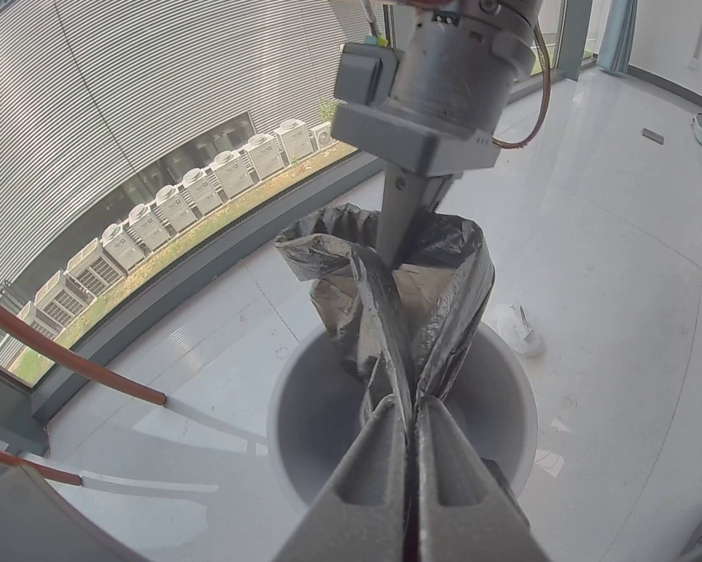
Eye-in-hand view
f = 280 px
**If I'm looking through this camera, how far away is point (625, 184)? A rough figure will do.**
Around 58 centimeters.

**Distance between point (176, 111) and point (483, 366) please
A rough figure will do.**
I'd say 72 centimeters.

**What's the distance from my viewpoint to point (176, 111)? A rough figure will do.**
Maybe 51 centimeters.

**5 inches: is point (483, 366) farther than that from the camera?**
Yes

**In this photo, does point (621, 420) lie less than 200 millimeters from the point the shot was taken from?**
No

